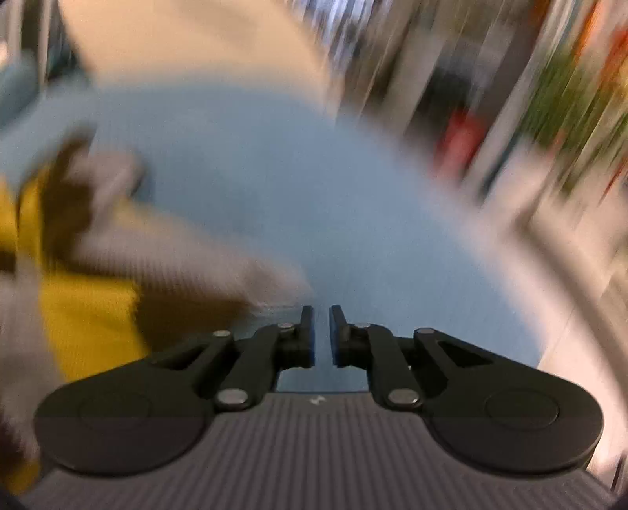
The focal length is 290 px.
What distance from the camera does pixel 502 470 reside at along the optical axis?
3.5 centimetres

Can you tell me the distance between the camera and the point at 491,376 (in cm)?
6.1

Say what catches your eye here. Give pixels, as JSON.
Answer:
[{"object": "sweater", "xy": [90, 306]}]

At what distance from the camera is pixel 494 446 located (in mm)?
41

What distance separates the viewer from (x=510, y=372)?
0.201 ft

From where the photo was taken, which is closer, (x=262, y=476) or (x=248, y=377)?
(x=262, y=476)

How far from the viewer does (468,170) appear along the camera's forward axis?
5.440 ft

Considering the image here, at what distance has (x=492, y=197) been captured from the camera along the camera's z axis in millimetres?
1531

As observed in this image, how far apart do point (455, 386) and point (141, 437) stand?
0.238ft

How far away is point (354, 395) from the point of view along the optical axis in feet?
0.21

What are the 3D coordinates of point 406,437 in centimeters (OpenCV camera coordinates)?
(1.7, 3.6, 4.8)

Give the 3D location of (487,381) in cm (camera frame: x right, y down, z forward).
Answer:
(4.2, 3.1, 6.0)

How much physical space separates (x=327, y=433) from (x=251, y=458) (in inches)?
0.64

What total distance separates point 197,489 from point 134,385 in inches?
1.42

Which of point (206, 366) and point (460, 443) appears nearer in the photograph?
point (460, 443)

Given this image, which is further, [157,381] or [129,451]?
[157,381]

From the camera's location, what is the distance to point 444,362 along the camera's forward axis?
0.07 metres
